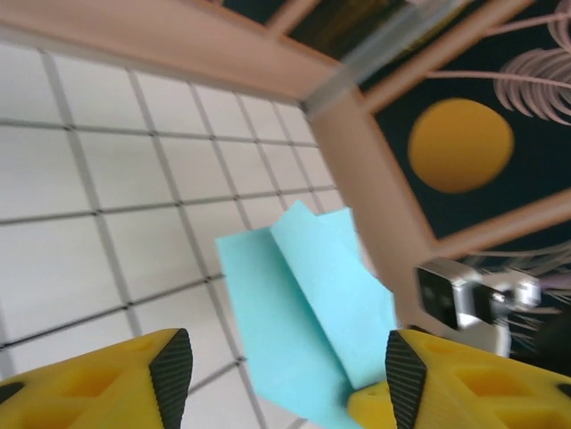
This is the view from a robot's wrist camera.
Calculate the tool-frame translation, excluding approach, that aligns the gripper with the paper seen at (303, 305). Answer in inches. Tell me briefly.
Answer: You'd move 0.4 inches to the right and 3.1 inches down.
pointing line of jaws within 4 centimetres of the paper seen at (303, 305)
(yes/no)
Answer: No
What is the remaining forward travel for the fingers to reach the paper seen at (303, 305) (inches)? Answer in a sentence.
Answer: In the gripper's forward direction, the gap from the tips to the paper seen at (303, 305) measures 4.3 inches.
